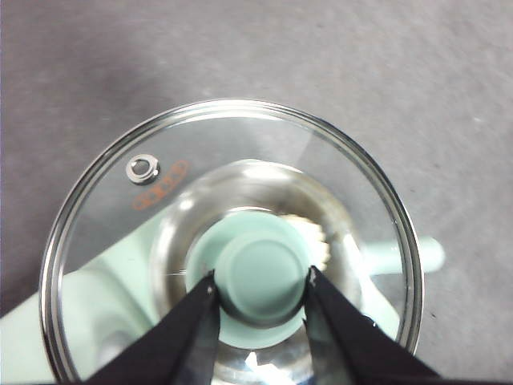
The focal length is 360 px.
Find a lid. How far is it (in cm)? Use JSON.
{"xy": [234, 188], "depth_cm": 18.3}
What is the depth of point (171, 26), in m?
0.446
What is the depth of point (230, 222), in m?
0.128
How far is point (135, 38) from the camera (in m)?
0.433
